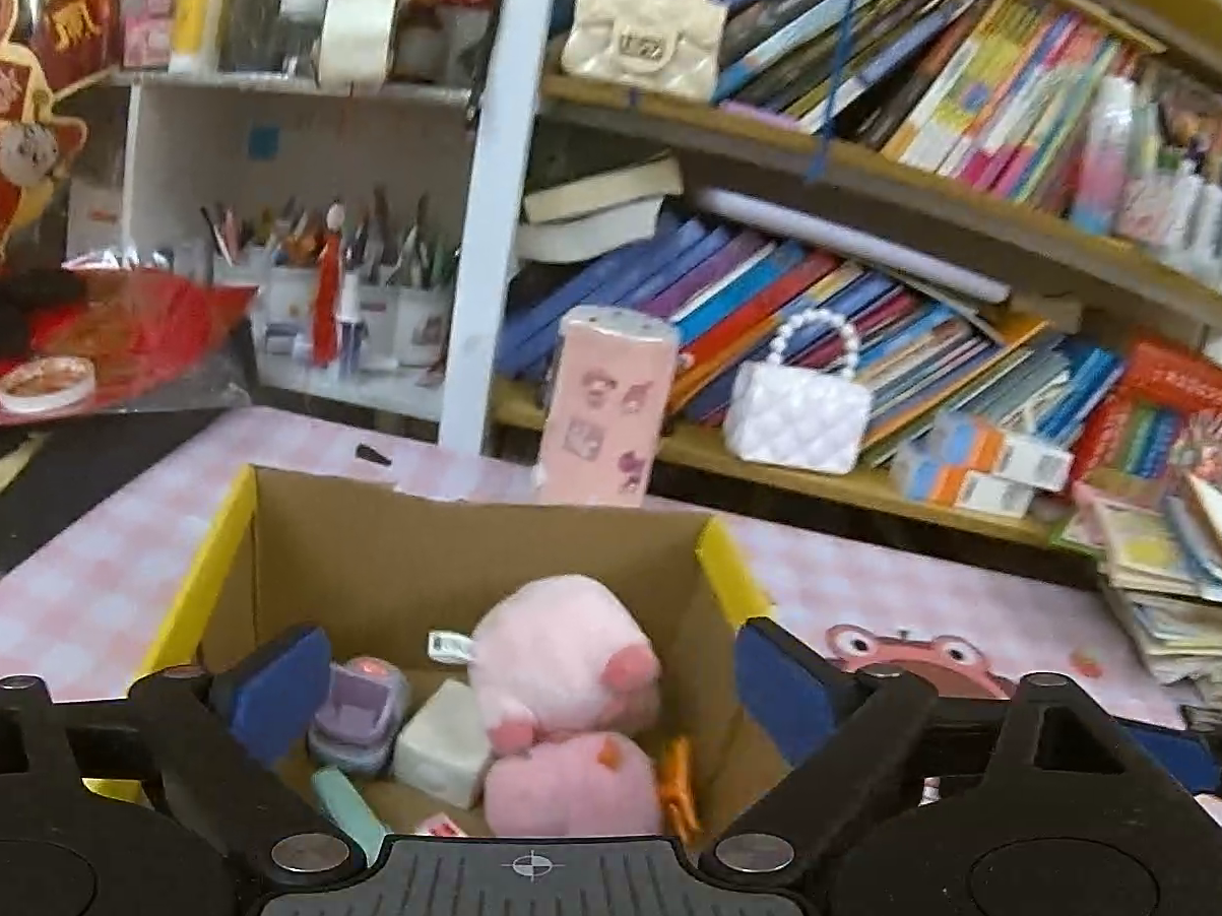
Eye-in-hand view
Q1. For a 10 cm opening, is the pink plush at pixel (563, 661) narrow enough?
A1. yes

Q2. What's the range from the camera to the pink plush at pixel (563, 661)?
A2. Maybe 31 cm.

